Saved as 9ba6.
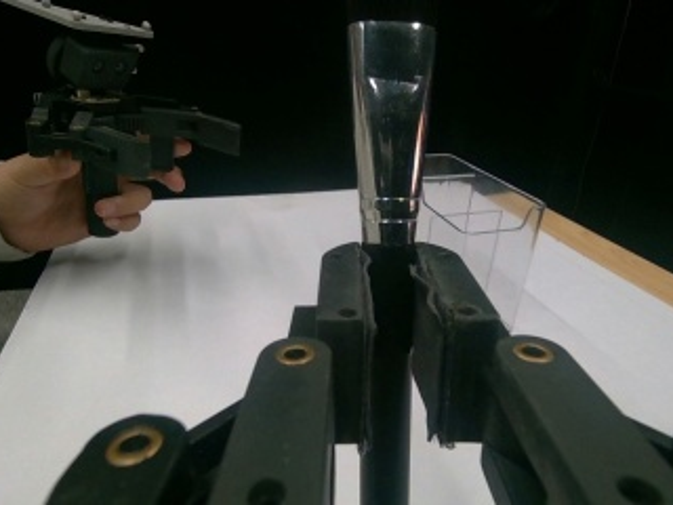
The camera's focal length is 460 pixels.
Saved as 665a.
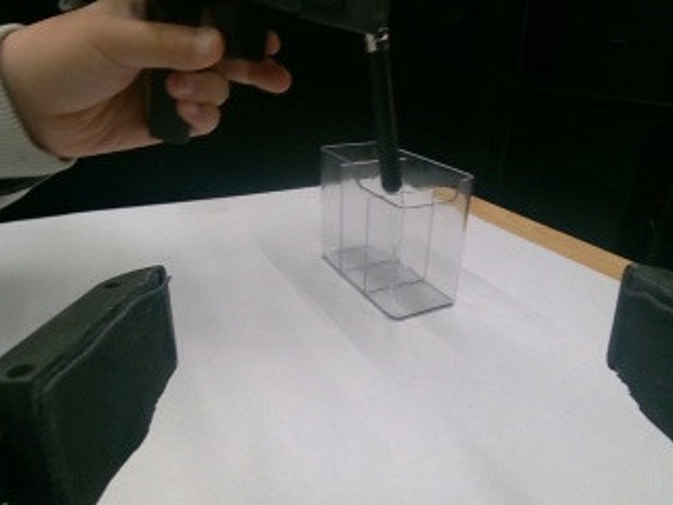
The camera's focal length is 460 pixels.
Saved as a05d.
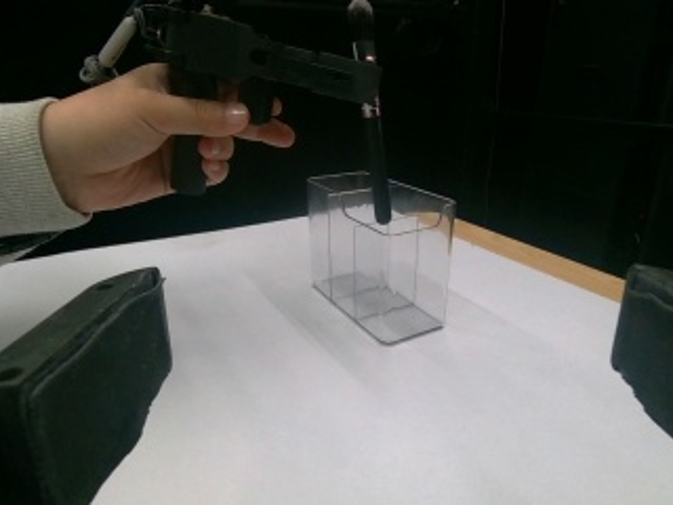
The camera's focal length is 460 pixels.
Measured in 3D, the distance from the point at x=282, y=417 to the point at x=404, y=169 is 128.8 centimeters.
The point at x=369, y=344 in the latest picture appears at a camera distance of 33.6 centimeters.
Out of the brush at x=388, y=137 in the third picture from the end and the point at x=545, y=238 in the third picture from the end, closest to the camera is the brush at x=388, y=137 in the third picture from the end.
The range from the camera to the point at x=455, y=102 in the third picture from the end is 124.0 centimeters.
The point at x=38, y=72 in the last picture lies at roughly 83.3 centimeters from the camera.
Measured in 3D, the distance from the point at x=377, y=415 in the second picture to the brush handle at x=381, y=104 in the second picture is 16.6 centimeters.
